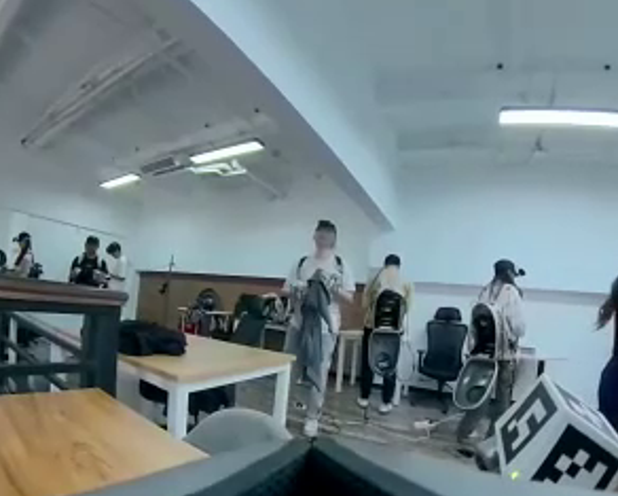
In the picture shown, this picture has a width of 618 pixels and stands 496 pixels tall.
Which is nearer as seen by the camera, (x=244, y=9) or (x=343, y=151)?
(x=244, y=9)

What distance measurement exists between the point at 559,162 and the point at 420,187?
1.867 metres

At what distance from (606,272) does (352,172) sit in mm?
3277

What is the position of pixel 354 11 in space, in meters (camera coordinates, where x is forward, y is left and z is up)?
(2.415, -0.376, 2.003)

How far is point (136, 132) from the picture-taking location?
4.456m

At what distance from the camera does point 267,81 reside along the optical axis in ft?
5.171

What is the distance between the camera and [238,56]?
4.582ft

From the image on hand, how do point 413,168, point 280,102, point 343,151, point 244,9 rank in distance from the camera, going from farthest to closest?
point 413,168 > point 343,151 > point 280,102 > point 244,9

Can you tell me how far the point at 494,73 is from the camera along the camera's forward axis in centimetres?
276.0

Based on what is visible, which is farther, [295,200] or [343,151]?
[295,200]

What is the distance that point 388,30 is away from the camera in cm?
257.5

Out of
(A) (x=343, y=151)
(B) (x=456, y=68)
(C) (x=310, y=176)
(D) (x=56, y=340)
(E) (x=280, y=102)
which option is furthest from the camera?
(C) (x=310, y=176)

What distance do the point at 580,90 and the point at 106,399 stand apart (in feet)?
14.023

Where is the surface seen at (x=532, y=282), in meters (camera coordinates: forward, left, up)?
(3.343, -2.666, -0.358)

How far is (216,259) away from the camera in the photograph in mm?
5263

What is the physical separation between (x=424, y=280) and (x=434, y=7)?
2.919 metres

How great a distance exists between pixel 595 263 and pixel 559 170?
1239 mm

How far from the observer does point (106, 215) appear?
538.9 centimetres

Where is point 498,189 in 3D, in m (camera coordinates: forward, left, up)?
(3.720, -2.387, 0.784)

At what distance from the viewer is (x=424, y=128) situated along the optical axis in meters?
3.719

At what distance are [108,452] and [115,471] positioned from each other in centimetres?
6.5

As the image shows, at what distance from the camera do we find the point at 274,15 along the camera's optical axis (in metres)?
1.578
